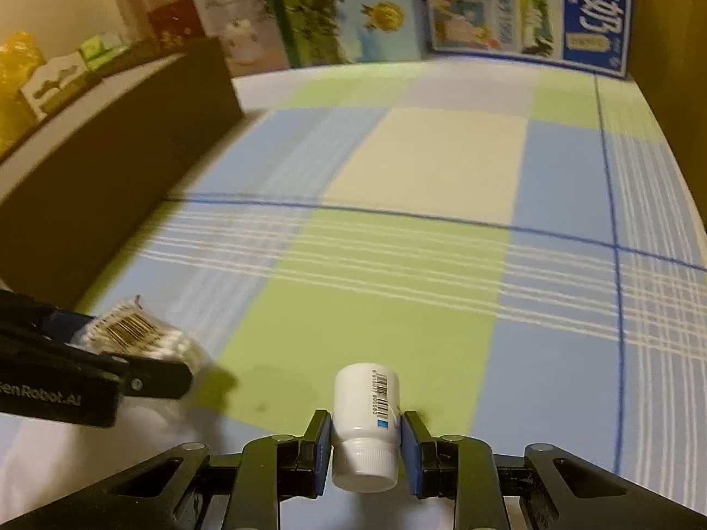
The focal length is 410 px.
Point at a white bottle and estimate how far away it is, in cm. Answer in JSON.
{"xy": [366, 420], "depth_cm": 12.7}
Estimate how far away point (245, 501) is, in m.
0.07
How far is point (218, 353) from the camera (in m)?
0.23
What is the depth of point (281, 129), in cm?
39.7
